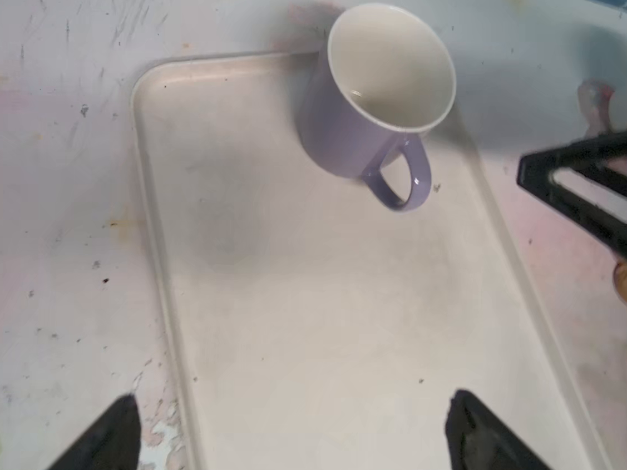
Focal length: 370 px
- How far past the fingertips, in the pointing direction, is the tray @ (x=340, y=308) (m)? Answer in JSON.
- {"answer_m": 0.135}
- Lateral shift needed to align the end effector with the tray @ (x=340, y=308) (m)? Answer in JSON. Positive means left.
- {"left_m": -0.033}
